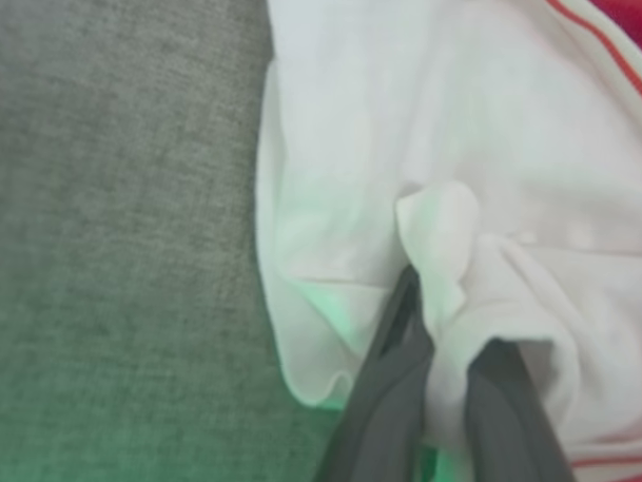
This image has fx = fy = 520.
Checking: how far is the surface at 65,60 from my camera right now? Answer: around 8.4 centimeters
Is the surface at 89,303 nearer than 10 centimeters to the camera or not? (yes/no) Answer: yes
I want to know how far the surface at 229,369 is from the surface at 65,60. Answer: around 5.2 centimeters
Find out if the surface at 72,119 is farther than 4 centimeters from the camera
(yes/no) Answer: yes
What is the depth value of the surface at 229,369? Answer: around 8.2 centimeters
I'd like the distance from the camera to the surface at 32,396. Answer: around 7.7 centimeters
